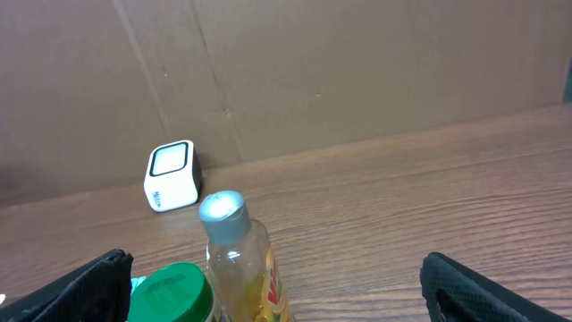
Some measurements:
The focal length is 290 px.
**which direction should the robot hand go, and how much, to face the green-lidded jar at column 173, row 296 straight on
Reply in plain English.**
0.090 m left and 0.127 m down in the end effector's frame.

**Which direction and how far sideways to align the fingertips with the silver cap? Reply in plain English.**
About 0.038 m left.

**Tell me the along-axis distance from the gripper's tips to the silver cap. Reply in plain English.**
Roughly 0.081 m ahead of the tips.

